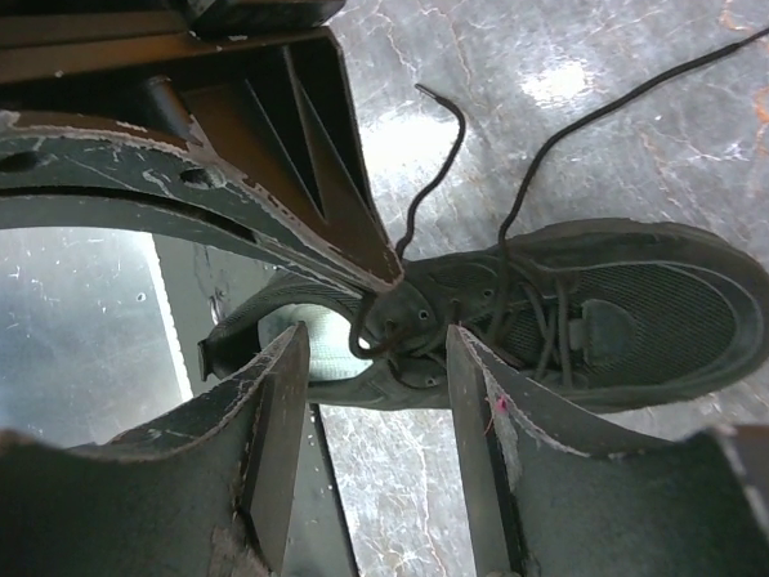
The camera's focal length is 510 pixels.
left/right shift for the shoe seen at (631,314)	right by 11 centimetres
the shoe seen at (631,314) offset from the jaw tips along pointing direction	4 centimetres
